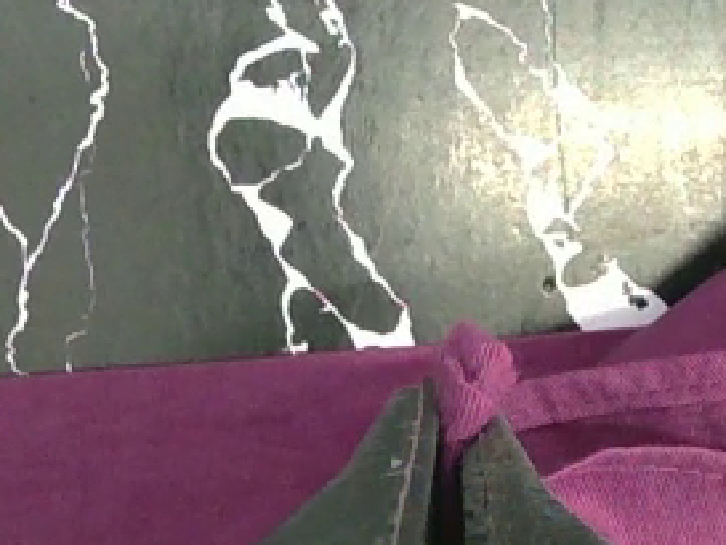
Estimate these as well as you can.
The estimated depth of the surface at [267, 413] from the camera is 20 cm.
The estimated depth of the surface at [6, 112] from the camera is 20 cm.
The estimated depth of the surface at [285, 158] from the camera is 20 cm.
